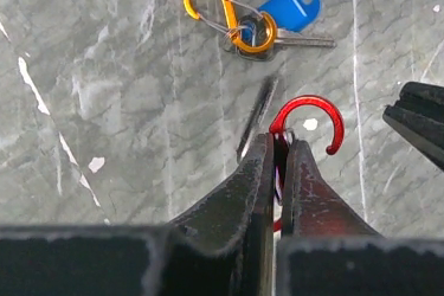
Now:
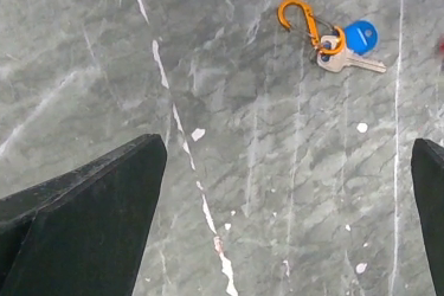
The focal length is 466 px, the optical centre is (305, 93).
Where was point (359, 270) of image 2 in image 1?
hidden
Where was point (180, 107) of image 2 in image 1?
[68, 135]
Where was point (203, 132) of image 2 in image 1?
[102, 160]
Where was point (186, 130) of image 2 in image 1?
[81, 162]
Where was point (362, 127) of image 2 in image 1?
[311, 123]
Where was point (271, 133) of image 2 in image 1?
[190, 149]
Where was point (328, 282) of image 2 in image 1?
out of view
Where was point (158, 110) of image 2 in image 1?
[41, 144]
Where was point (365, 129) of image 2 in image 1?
[314, 126]
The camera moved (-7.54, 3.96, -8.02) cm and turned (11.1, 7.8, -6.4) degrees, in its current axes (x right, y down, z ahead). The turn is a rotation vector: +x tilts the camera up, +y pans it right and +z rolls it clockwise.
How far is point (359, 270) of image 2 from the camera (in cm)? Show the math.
In image 1: hidden, so can't triangulate
Depth by eye ≈ 31.3 cm
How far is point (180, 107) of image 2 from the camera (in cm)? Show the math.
In image 1: (68, 135)
Lens distortion: small
Corrected for the turn = (68, 135) rotated by (-11.1, -7.8, 6.4) degrees = (-37, 202)
Parallax in x = -37 − 180 = -217 px
Pixels from centre = -37 − 305 = -342 px
Depth = (focal length × move right − pixels from centre × move ahead) / parallax = (466 × (-7.54) − (-342) × (-8.02)) / (-217) = (-3513.64 − 2742.84) / (-217) = -6256.48 / (-217) = 28.8 cm
